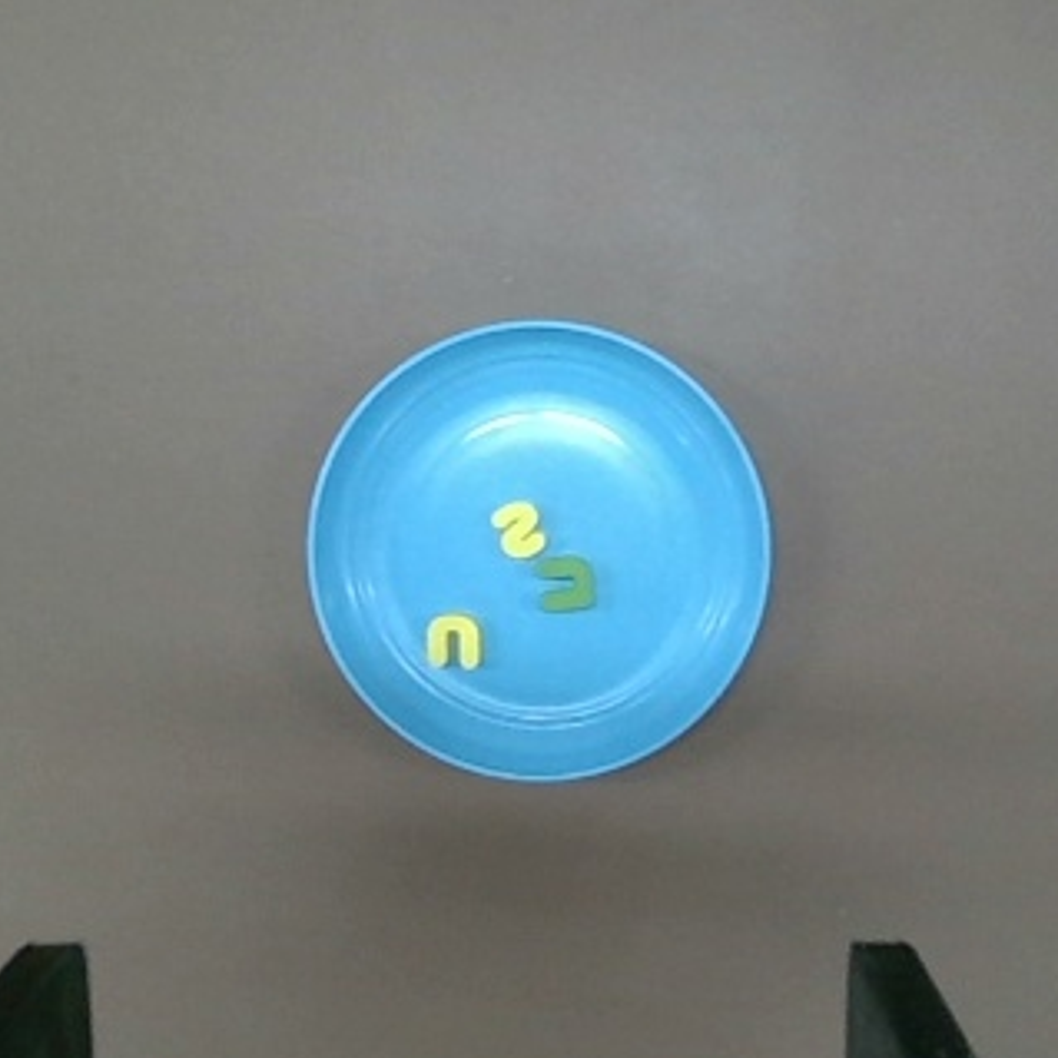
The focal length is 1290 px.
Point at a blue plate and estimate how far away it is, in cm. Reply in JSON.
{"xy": [538, 529], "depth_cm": 56.5}
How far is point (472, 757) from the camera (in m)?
0.555
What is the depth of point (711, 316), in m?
0.563
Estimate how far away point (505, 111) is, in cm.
56.2
